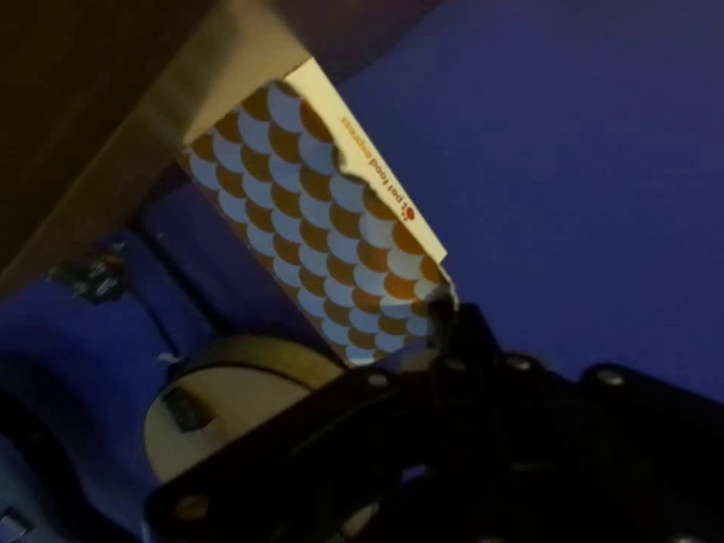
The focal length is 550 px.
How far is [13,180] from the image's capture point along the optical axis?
0.13m

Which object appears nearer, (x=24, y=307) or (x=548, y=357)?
(x=548, y=357)

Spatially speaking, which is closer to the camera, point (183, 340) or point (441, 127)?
point (441, 127)

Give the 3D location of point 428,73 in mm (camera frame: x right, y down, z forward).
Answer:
(62, -186, 522)

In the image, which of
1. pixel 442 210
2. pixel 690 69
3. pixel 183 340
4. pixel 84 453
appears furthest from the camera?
pixel 84 453

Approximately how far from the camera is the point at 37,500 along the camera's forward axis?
77.9 centimetres

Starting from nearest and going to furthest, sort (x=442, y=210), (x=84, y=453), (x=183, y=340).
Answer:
(x=442, y=210)
(x=183, y=340)
(x=84, y=453)

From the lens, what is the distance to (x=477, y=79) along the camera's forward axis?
514 millimetres

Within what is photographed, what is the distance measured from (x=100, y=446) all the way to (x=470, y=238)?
711 millimetres

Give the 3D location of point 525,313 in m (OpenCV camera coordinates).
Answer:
(0.177, 0.046, 0.604)

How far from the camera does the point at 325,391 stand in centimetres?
11.3

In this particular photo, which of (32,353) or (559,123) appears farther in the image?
(32,353)

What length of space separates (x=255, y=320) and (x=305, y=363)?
114 mm

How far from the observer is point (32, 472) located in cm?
75.8

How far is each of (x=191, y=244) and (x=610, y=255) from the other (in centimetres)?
47.1

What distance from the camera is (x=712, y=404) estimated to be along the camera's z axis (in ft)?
0.36

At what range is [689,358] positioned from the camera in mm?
578

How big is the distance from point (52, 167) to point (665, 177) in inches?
20.47

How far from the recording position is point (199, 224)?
2.165 feet

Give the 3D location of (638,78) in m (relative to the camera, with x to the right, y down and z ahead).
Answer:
(0.237, -0.166, 0.480)

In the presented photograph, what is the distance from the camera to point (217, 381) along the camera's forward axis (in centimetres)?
59.8

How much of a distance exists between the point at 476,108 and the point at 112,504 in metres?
0.91

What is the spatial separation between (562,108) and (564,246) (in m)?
0.14
